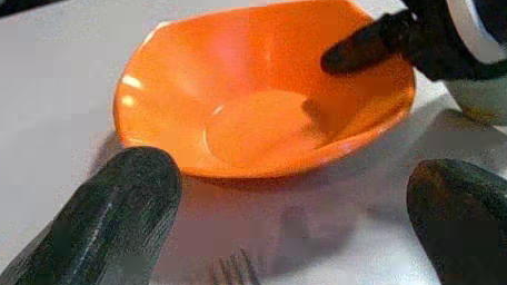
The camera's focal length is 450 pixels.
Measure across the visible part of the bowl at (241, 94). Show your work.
Real size ≈ 19.4 cm
Opposite edges: (113, 112), (413, 71)
Apparent size = √((413 − 113)² + (112 − 71)²) = 303 px
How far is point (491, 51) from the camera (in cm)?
24.6
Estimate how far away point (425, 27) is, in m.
0.26
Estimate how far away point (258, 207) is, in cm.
27.5
